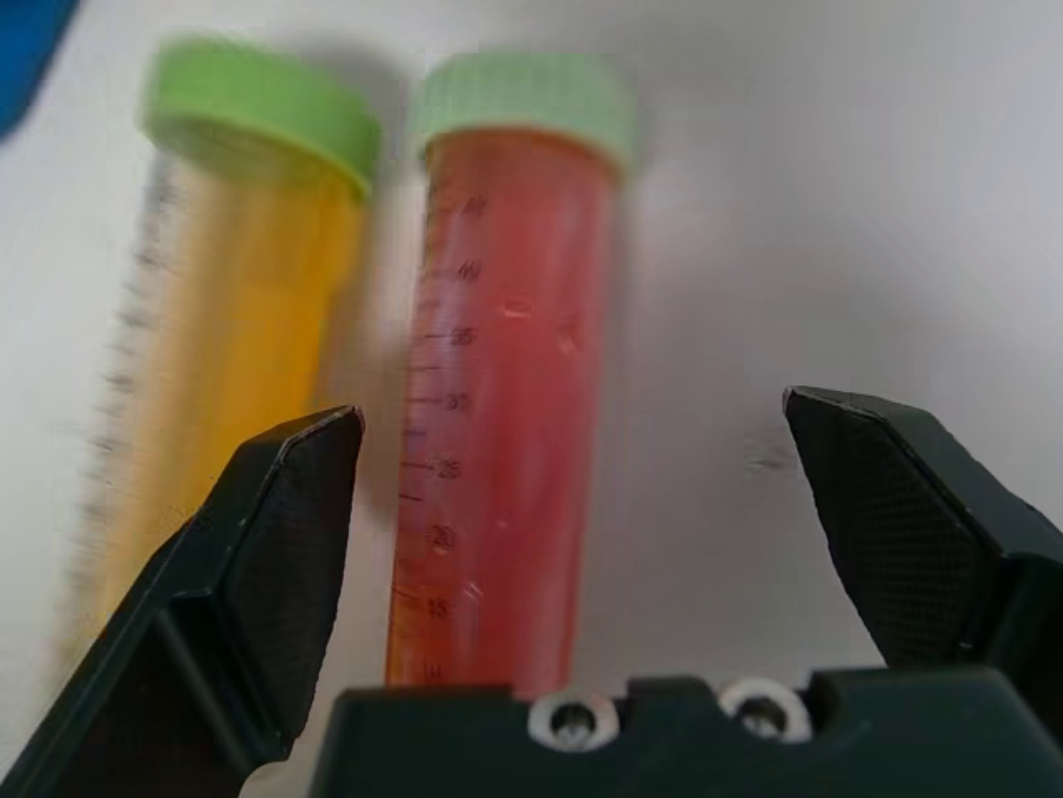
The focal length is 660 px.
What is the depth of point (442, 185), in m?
0.10
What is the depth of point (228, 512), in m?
0.07
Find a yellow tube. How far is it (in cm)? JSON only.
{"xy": [233, 334], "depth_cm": 10.4}
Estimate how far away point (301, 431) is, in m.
0.08
